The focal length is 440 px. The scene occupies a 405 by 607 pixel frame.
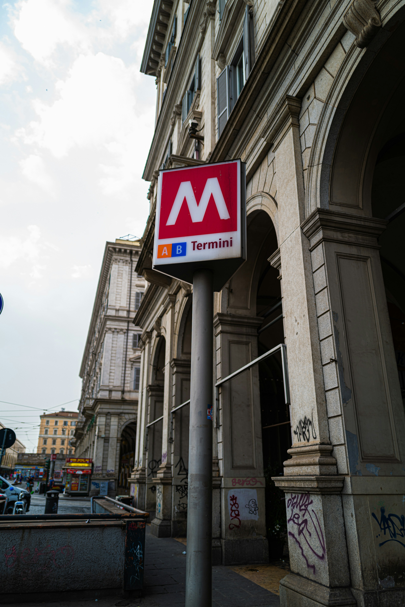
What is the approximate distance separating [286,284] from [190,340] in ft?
24.0

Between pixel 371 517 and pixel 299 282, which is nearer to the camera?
pixel 371 517

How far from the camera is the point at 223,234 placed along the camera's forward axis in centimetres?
356

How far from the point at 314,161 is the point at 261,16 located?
487 cm

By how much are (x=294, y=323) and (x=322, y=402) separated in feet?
4.13

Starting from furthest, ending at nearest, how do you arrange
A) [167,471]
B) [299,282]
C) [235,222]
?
[167,471], [299,282], [235,222]

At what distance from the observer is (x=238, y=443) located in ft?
29.0

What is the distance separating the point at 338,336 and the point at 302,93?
4.06 meters

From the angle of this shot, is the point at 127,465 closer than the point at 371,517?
No

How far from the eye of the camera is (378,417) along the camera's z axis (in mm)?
5027

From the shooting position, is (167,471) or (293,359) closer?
(293,359)

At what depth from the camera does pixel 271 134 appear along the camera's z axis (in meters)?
7.63

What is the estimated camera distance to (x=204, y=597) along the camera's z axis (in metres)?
2.74

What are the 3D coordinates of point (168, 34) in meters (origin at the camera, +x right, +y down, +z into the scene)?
(-1.69, -13.30, 21.62)

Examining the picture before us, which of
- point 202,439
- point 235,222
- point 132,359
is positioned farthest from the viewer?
point 132,359

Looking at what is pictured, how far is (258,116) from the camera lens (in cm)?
828

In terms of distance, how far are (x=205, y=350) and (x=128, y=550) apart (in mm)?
3704

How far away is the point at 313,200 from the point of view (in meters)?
6.25

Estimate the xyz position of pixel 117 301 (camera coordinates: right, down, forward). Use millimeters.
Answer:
(-7388, -141, 37875)

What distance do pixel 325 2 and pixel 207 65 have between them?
823cm

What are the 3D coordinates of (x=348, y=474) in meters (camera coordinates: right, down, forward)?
(1.56, 1.82, 4.67)

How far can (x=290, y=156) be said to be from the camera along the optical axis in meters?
6.90

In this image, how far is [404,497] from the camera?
4.70 m
